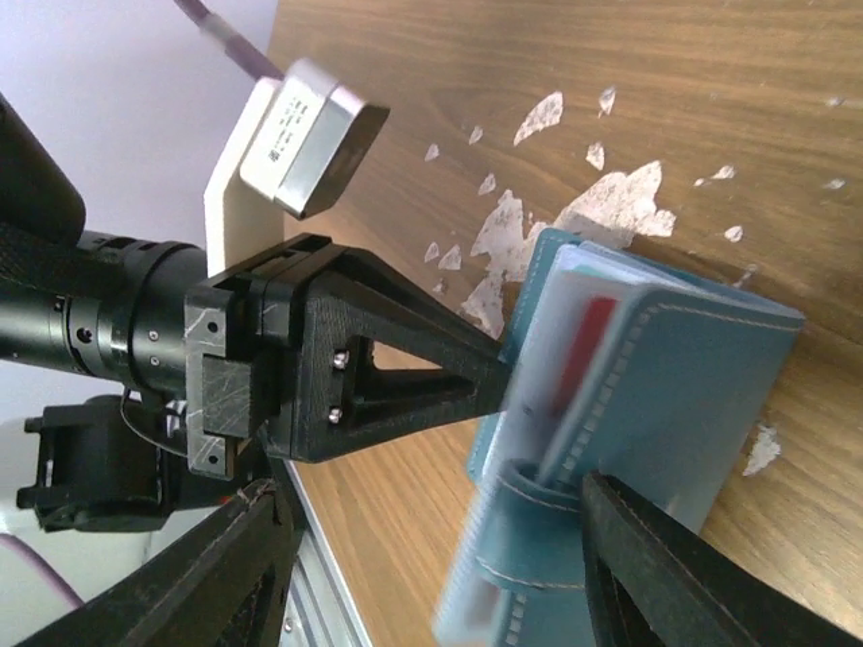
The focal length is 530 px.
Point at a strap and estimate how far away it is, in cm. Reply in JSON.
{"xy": [34, 263], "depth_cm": 16.2}
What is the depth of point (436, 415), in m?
0.187
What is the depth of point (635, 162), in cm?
17.2
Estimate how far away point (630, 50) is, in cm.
17.7
